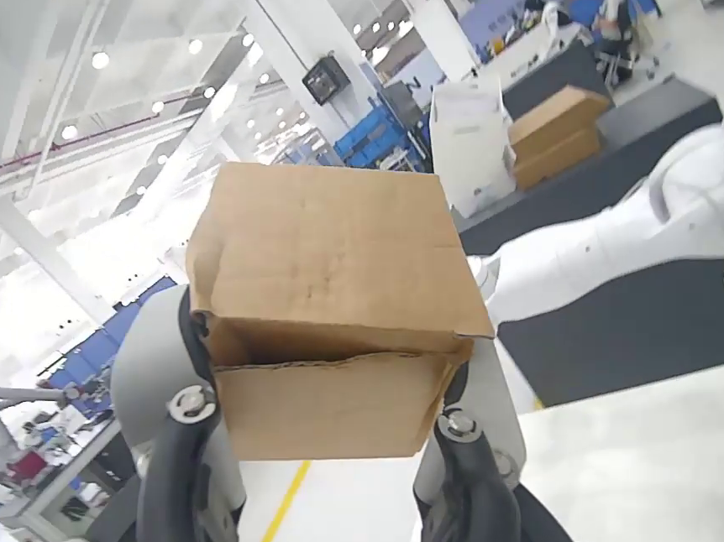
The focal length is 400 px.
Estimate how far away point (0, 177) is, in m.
6.235
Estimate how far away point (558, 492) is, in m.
0.627
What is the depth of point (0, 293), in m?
7.094
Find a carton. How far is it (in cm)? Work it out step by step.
Pixel: (326, 313)
Endpoints: (196, 312), (486, 312)
Size in the image = 486 − 196 = 290 px
Physical size ≈ 7.4 cm
Depth = focal length × physical size ÷ size in the image = 400 × 7.4 ÷ 290 = 10.2 cm
